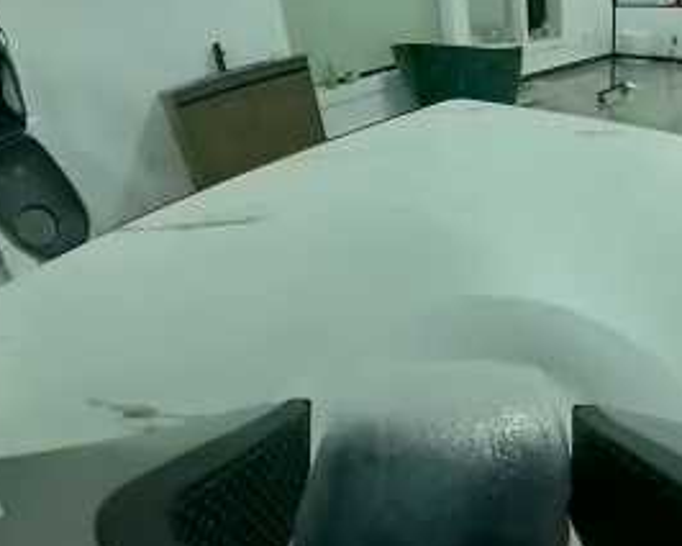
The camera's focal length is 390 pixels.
(1) Depth to the point at 221,262, please. Use meters. A rough figure will do.
Solution: About 0.3 m.
(2) The point at 514,96 vs the point at 226,175: is the first one farther from the camera? (Y/N)
Solution: Y
(3) Report the depth value at the point at 462,311. Use meters. A rough figure will do.
Solution: 0.2 m, roughly.
(4) depth from camera for the point at 306,16
Use meters. A rough figure will do.
Solution: Roughly 2.5 m.
(5) Can you tell me which is farther away, the point at 624,106 or the point at 183,111?
Solution: The more distant is the point at 624,106.
